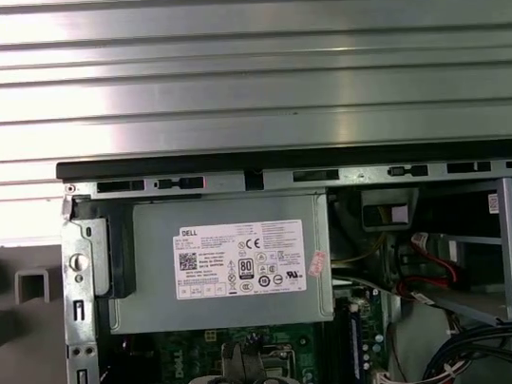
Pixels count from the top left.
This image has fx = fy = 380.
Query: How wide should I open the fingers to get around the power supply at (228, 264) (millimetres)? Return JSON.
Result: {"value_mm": 106}
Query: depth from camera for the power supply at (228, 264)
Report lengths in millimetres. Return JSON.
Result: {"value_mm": 223}
